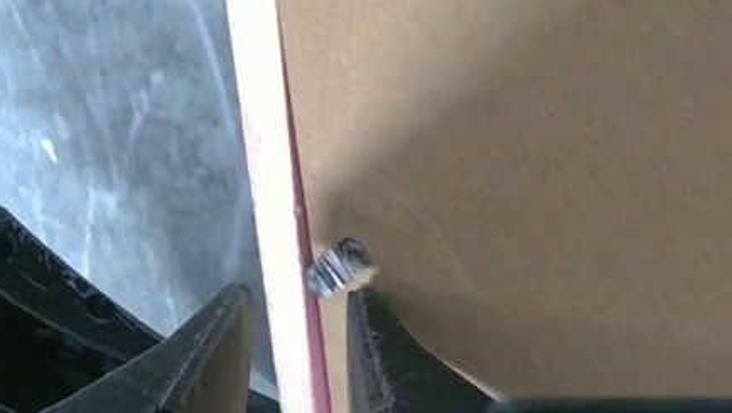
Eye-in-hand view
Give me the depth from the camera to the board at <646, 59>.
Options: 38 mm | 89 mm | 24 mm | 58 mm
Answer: 89 mm
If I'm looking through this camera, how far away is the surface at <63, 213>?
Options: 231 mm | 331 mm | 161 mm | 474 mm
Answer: 331 mm
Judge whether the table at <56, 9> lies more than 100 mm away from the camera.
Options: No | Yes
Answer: Yes
